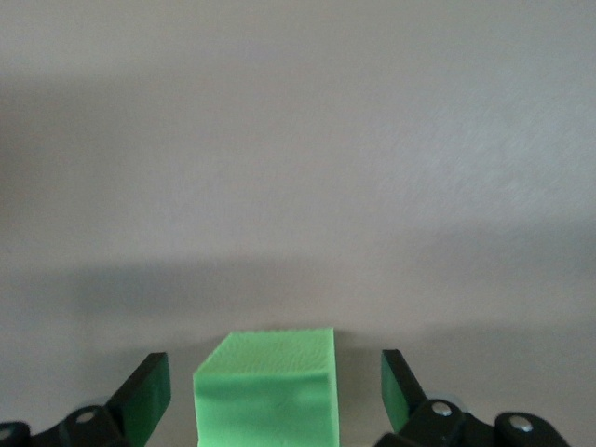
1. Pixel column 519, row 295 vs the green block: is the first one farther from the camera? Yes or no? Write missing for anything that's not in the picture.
yes
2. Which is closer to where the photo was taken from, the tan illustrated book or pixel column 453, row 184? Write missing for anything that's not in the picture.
missing
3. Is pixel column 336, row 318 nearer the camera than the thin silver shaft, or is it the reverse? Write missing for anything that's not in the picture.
missing
